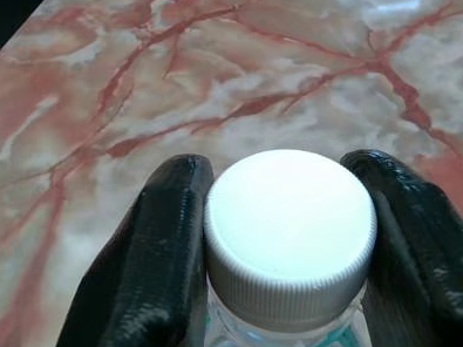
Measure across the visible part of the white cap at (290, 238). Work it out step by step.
Actual size ≈ 3.2 cm
Edge pixels: (290, 150), (290, 332)
Size in pixels = 332 − 150 = 182 px
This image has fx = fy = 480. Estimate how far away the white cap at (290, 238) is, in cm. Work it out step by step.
Depth = focal length × actual size ÷ size in pixels = 480 × 3.2 ÷ 182 = 8.4 cm
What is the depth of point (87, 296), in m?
0.064
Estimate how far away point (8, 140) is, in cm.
34.0
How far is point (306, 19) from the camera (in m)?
0.407
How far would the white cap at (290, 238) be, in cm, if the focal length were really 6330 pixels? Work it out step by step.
Depth = focal length × actual size ÷ size in pixels = 6330 × 3.2 ÷ 182 = 111.3 cm
